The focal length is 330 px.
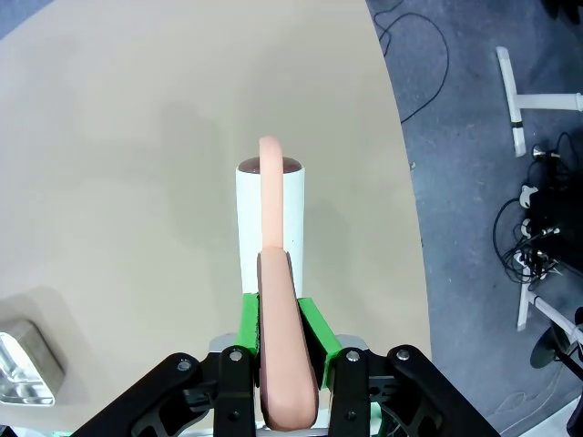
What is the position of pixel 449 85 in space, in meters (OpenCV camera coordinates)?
(0.555, -0.492, 1.008)

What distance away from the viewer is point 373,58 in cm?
29.4

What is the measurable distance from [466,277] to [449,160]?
0.493 metres

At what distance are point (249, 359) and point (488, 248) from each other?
4.496 feet

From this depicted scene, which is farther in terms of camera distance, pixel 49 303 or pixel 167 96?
pixel 49 303

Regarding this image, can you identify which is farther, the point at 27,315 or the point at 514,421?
the point at 514,421

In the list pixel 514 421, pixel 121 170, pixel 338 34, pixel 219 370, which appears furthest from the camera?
pixel 514 421

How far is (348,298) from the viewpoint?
1.201 feet

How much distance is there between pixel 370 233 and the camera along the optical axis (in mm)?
346

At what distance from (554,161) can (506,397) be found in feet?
4.567

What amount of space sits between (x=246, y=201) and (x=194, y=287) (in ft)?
0.660

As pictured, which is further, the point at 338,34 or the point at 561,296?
the point at 561,296

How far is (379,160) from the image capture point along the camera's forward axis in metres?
0.324

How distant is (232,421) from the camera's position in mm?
76

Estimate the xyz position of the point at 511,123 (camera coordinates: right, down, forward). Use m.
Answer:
(0.856, -0.394, 1.053)

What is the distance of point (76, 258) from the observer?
33.4cm

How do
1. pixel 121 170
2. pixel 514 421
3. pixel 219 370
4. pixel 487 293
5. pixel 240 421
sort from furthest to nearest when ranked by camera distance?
pixel 514 421 → pixel 487 293 → pixel 121 170 → pixel 219 370 → pixel 240 421

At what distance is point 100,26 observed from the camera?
0.864ft

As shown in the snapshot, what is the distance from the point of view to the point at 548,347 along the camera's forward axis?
1.380 m

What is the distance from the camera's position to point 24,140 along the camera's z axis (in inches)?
11.37

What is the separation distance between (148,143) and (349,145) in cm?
20.1

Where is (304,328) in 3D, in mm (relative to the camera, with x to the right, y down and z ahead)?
(5, 42, 130)

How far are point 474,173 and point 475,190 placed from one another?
6.7 centimetres
